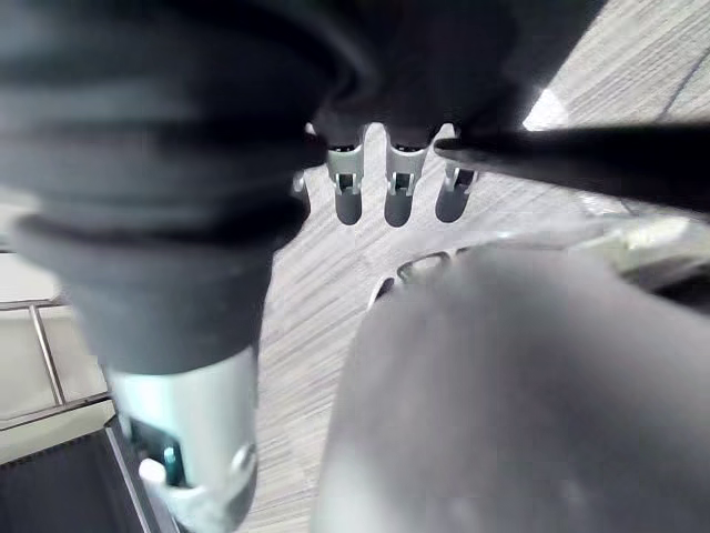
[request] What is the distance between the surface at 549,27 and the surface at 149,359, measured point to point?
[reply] 9.4 cm
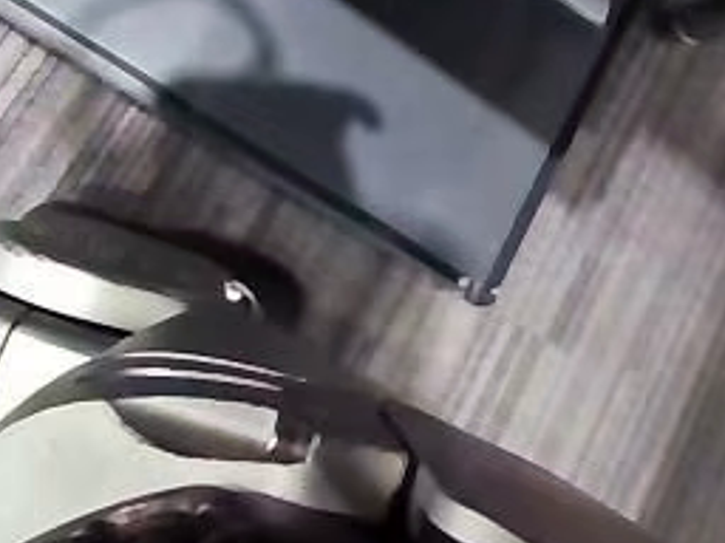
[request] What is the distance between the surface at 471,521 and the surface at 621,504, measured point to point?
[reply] 62.3 cm
